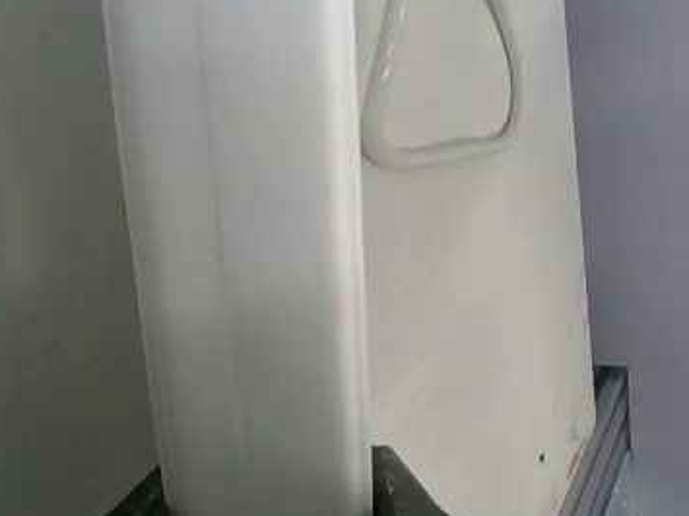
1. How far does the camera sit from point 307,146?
3.6 in
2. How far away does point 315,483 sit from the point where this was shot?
3.9 in
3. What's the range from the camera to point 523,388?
15.3 in
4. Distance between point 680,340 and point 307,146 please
20.5 in
